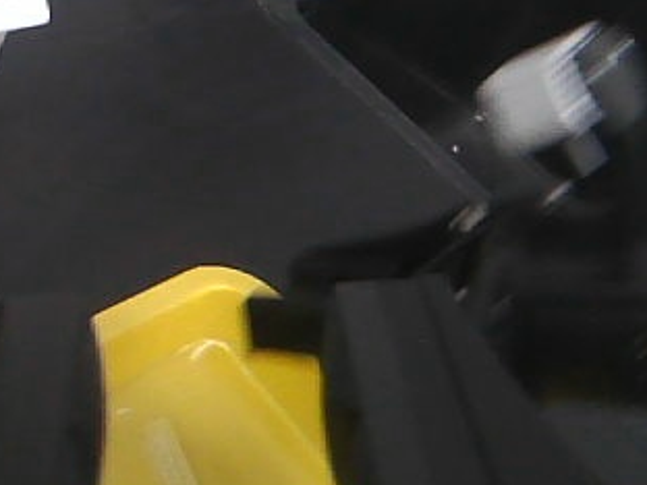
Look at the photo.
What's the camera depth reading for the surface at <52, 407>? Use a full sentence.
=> The estimated depth of the surface at <52, 407> from the camera is 10.1 centimetres.
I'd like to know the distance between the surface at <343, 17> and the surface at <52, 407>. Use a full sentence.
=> The straight-line distance between the surface at <343, 17> and the surface at <52, 407> is 79.3 centimetres.
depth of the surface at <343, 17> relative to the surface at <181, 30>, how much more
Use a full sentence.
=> The depth gap between the surface at <181, 30> and the farther surface at <343, 17> is 15.9 centimetres.
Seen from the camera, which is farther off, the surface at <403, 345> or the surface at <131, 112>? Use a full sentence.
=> Seen from the camera, of the surface at <403, 345> and the surface at <131, 112> the further one is the surface at <131, 112>.
